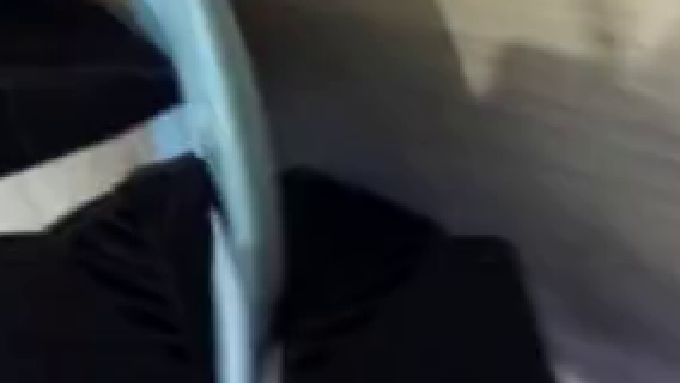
Report the depth value at point (561, 333).
Options: 5.9 centimeters | 34.3 centimeters | 10.7 centimeters | 19.1 centimeters
19.1 centimeters
Distance of point (53, 140) from the lens?
Options: 29.0 centimeters | 20.1 centimeters
20.1 centimeters
If I'm looking through this camera, how far away is point (240, 204)?
Options: 15.8 centimeters | 22.6 centimeters
15.8 centimeters
Under 9 centimeters from the camera, point (389, 75)?
Options: Yes | No
No
